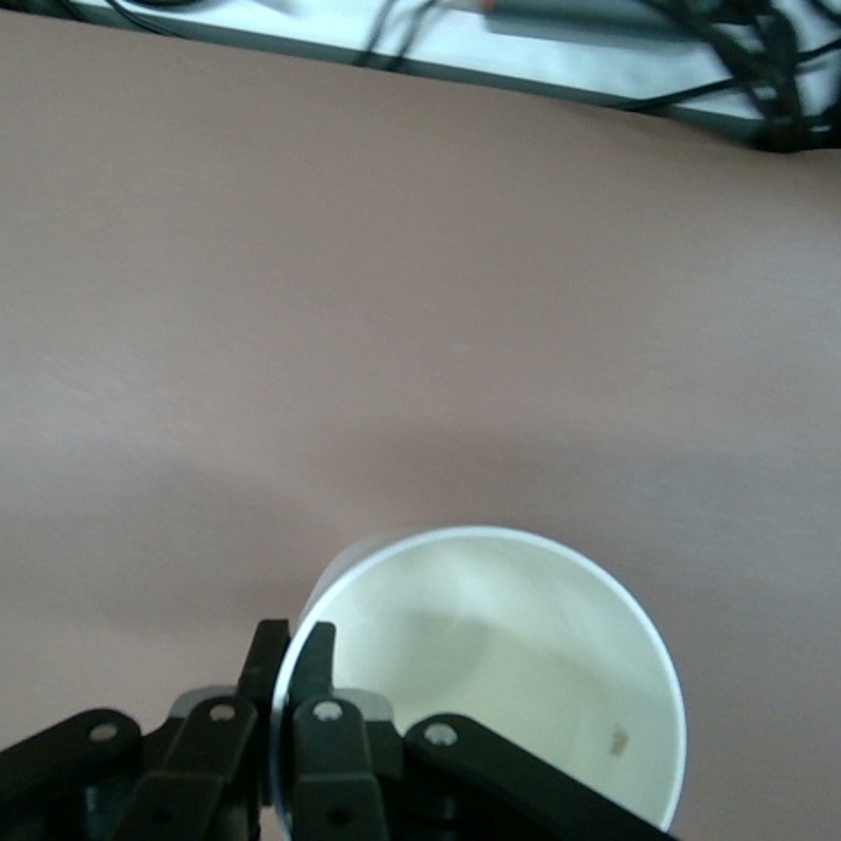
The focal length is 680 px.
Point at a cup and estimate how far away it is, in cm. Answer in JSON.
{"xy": [487, 622], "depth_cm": 20.1}
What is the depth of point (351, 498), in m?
0.289
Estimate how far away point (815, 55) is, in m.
0.296
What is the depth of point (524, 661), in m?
0.190
